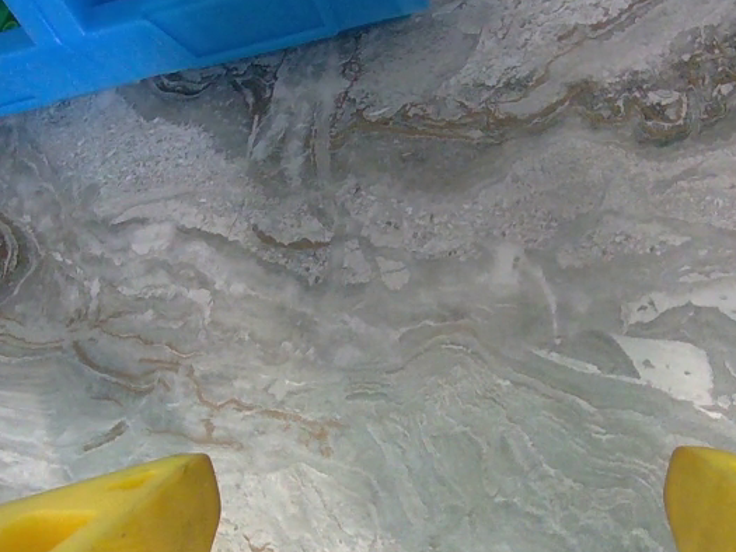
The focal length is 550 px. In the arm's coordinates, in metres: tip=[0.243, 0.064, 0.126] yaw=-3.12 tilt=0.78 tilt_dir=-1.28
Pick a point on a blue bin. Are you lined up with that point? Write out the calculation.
Blue bin: at (108, 7)
Spot straight below the gripper: (522, 457)
Offset right in the picture ≈ -0.152 m
Offset up in the picture ≈ 0.180 m
Picture right, in the arm's axes = (cos(yaw), sin(yaw)) = (cos(-3.12), sin(-3.12)) = (-1.000, -0.022)
Picture up, in the arm's axes = (-sin(yaw), cos(yaw)) = (0.022, -1.000)
Move = offset right · picture right + offset up · picture up = -0.152 · (-1.000, -0.022) + 0.180 · (0.022, -1.000) = (0.156, -0.177) m
New position = tip + move = (0.243, 0.064) + (0.156, -0.177) = (0.399, -0.113) m
Distance to move = √(0.156² + (-0.177)²) = 0.236 m
Lined up (within 0.02 m)? 0.236 ≥ 0.02, so no
